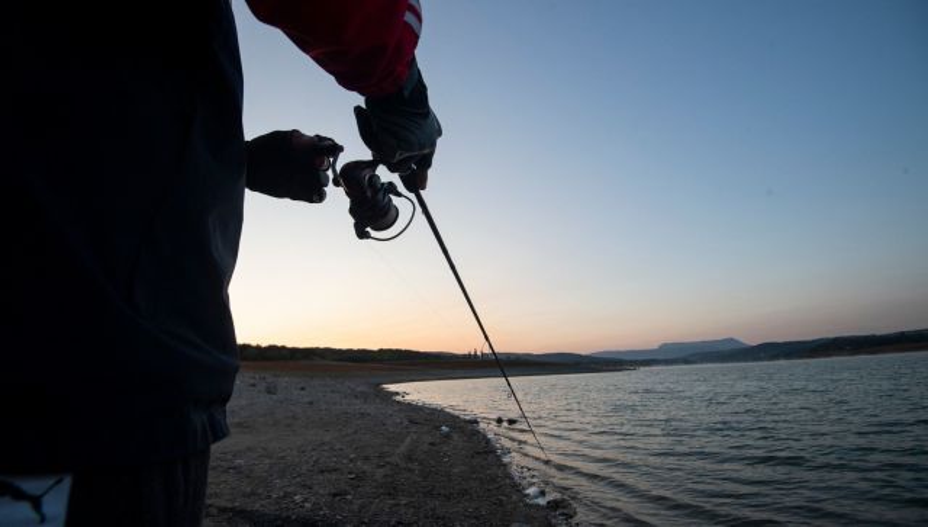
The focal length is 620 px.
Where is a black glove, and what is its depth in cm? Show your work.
Location: (402, 129)
Edge pixels: (411, 190), (412, 61)
Apparent size = √((412 - 411)² + (190 - 61)²) = 129 px
Real size ≈ 20.2 cm
Depth = focal length · real size / apparent size = 620 · 20.2 / 129 = 97.1 cm
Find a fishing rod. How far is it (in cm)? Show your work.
Location: (384, 217)
Edge pixels: (335, 156), (547, 458)
Apparent size = √((547 - 335)² + (458 - 156)²) = 369 px
Real size ≈ 75.6 cm
Depth = focal length · real size / apparent size = 620 · 75.6 / 369 = 127.0 cm
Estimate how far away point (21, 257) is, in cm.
54.8
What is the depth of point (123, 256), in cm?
60.3
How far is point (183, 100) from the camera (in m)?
0.649
